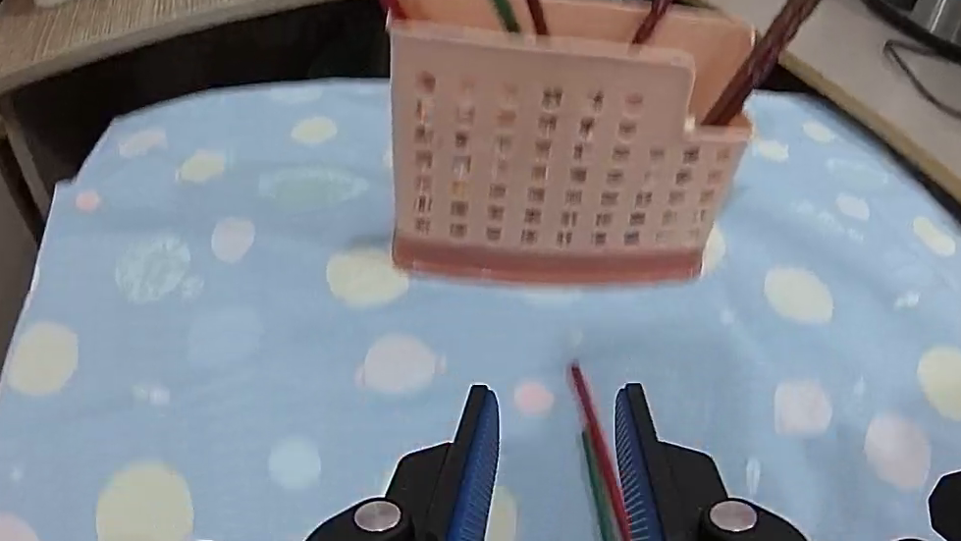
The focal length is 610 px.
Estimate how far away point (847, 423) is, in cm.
29.4
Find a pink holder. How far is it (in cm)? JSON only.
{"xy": [556, 157], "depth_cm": 28.6}
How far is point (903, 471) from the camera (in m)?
0.273
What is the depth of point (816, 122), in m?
0.550
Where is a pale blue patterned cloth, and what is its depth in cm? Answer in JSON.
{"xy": [223, 361], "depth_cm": 26.7}
